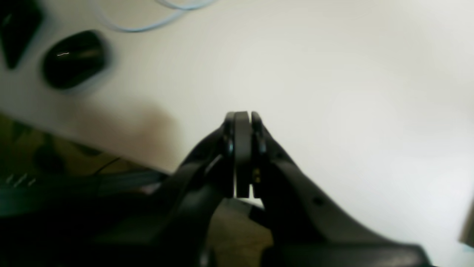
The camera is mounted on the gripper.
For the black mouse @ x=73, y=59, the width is 6.5 centimetres.
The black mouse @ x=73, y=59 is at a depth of 28.4 centimetres.
